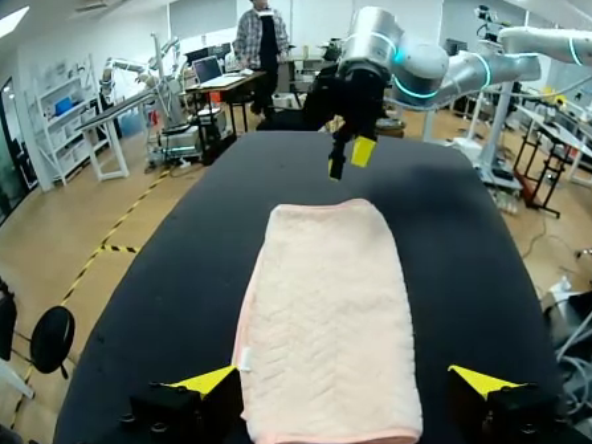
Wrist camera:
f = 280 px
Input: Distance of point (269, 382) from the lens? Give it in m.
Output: approximately 0.243 metres
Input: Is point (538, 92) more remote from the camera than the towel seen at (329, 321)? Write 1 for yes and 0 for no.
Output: 1
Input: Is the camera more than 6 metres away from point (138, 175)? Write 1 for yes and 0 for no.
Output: 0
